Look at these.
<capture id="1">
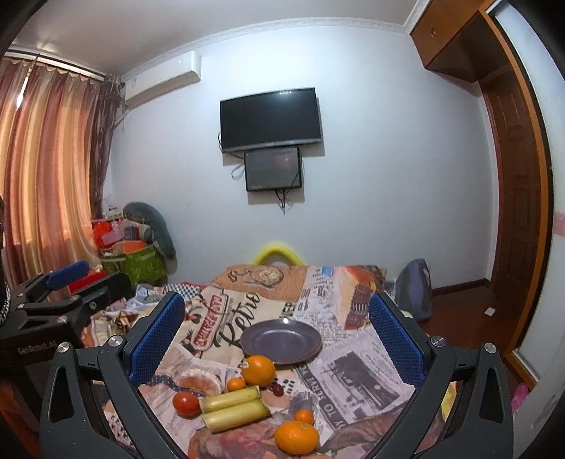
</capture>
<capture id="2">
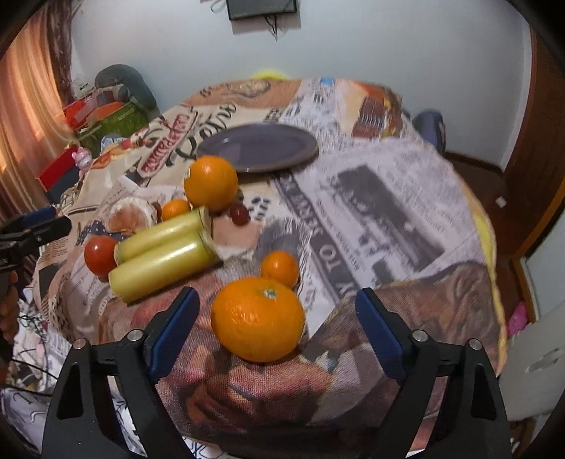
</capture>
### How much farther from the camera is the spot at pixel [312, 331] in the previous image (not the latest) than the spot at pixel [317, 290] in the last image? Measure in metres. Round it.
0.3 m

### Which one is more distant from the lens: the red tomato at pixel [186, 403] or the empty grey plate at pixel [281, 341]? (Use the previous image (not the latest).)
The empty grey plate

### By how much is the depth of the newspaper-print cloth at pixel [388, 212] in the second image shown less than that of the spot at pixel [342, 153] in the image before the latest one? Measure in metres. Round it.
1.2 m

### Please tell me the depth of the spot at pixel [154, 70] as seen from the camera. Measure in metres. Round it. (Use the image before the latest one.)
Approximately 1.4 m

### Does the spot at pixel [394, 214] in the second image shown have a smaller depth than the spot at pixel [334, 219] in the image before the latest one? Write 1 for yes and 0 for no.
1

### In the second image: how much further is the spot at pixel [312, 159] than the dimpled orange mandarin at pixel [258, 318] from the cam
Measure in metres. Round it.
Approximately 0.2 m

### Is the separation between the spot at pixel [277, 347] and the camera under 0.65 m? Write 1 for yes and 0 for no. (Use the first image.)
1

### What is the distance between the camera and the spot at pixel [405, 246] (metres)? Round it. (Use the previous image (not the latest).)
Approximately 1.5 m

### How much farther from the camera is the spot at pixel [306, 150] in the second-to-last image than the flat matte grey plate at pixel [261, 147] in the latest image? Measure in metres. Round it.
1.1 m

